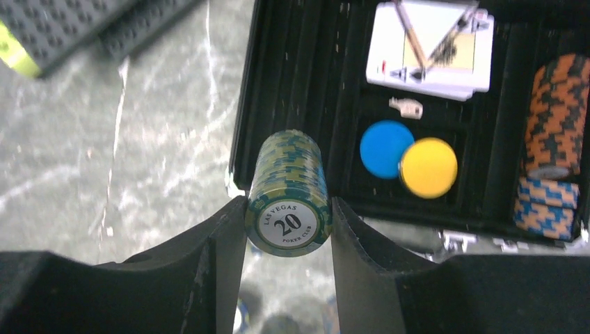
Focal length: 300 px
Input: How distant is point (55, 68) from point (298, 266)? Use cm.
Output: 31.7 cm
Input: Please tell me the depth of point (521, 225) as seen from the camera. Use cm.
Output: 24.5 cm
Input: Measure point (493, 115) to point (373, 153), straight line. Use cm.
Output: 11.4 cm
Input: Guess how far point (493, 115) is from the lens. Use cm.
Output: 27.0 cm
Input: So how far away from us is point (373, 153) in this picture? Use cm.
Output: 27.3 cm
